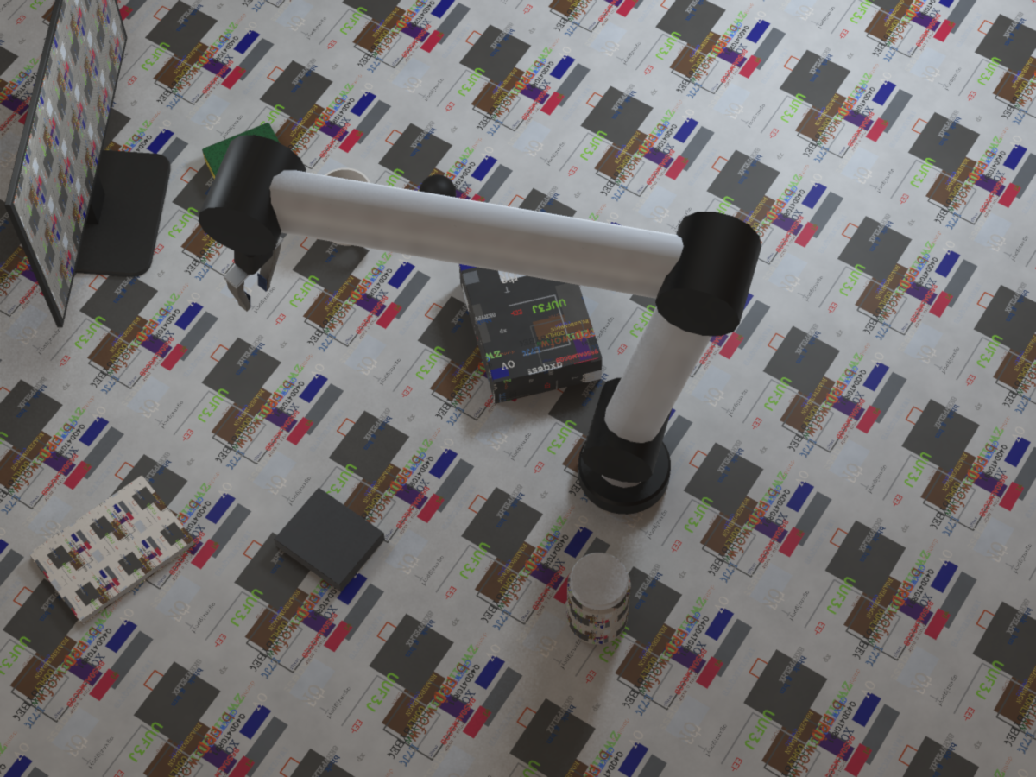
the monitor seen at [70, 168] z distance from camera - 2.9 metres
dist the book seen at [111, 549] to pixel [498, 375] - 0.6 metres
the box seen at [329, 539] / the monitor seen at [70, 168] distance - 0.6 metres
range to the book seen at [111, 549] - 2.8 metres
